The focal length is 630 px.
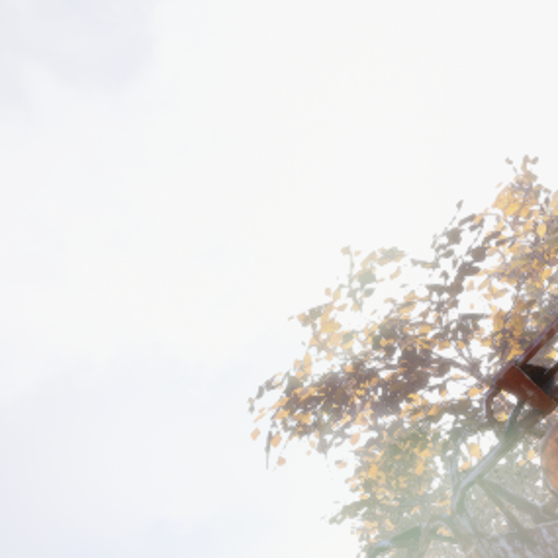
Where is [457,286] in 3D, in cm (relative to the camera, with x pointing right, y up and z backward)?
(890, -59, -3073)

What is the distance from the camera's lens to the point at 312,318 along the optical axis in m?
33.9

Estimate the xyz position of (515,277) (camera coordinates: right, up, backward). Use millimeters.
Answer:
(14808, -108, -38370)

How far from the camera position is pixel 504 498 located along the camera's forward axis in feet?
8.83

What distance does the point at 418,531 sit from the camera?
2348mm

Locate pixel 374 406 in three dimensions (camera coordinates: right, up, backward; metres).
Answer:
(5.02, -6.70, -31.32)

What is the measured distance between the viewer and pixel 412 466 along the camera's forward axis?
5706cm

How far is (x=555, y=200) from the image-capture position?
4927 cm

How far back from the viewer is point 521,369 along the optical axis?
177 centimetres

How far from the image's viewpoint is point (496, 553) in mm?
1815

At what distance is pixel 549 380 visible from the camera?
1.93m

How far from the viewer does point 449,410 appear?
3271cm
